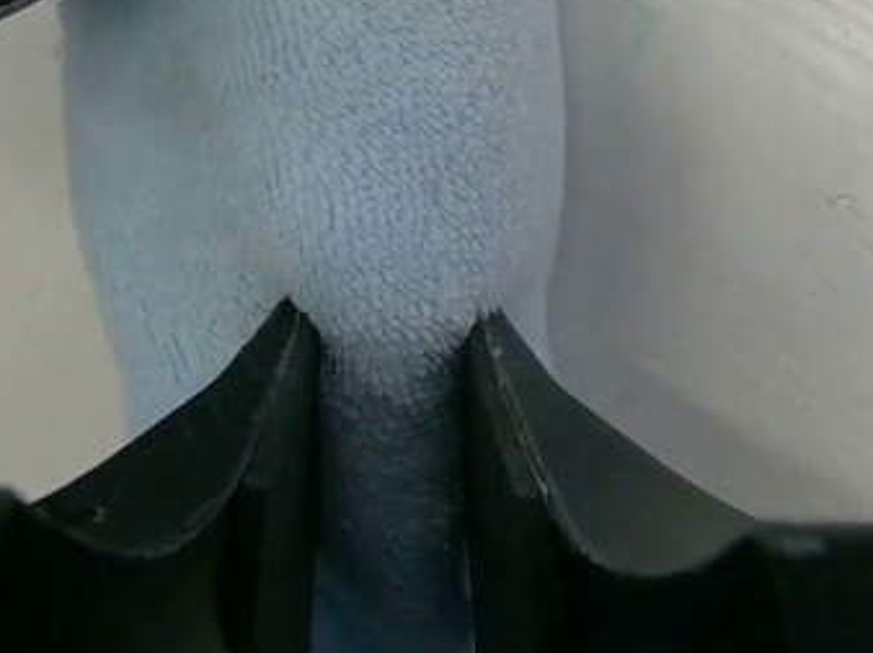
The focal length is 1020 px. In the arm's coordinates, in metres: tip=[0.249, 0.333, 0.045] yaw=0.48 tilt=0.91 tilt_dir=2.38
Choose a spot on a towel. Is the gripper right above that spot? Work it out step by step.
Towel: at (316, 91)
Spot straight below the gripper: (393, 326)
Offset right in the picture ≈ -0.003 m
Offset up in the picture ≈ 0.033 m
Picture right, in the arm's axes = (cos(yaw), sin(yaw)) = (cos(0.48), sin(0.48)) = (0.887, 0.462)
Picture up, in the arm's axes = (-sin(yaw), cos(yaw)) = (-0.462, 0.887)
Move = offset right · picture right + offset up · picture up = -0.003 · (0.887, 0.462) + 0.033 · (-0.462, 0.887) = (-0.018, 0.028) m
Target = tip + move = (0.249, 0.333) + (-0.018, 0.028) = (0.231, 0.361) m
Distance to move = √((-0.018)² + 0.028²) = 0.033 m
Lined up (within 0.02 m)? 0.033 ≥ 0.02, so no
